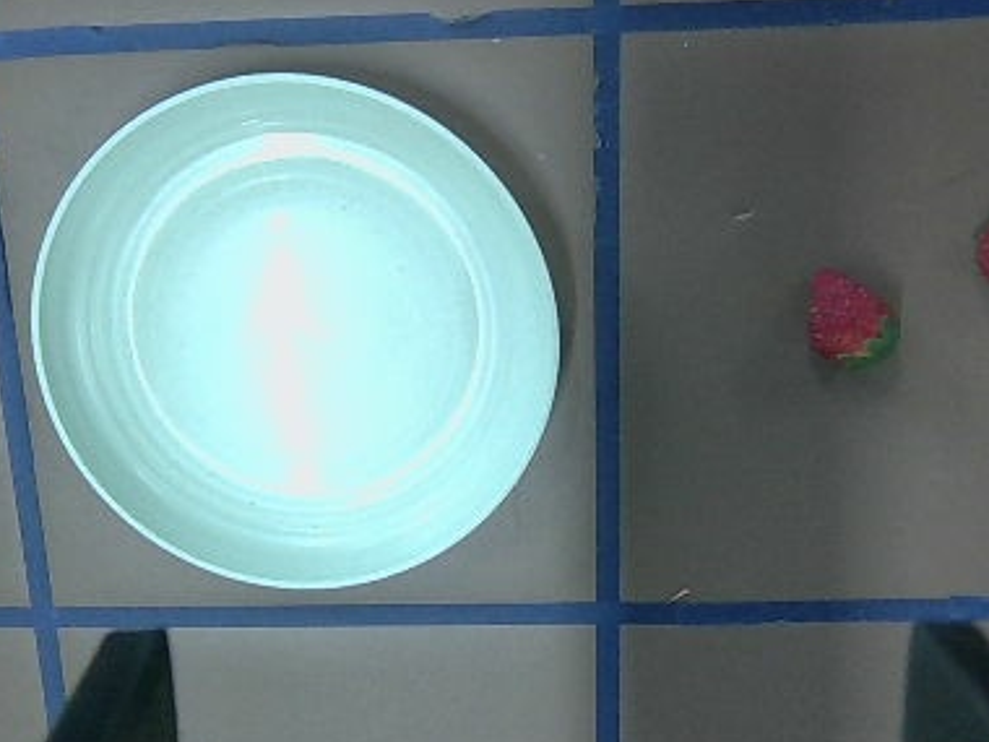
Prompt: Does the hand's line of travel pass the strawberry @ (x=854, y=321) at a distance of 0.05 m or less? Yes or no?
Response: no

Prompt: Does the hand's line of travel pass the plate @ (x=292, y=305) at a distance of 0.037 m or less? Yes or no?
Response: no

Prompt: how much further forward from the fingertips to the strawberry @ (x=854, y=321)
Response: 28 cm

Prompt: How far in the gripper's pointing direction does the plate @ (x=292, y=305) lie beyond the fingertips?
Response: 31 cm

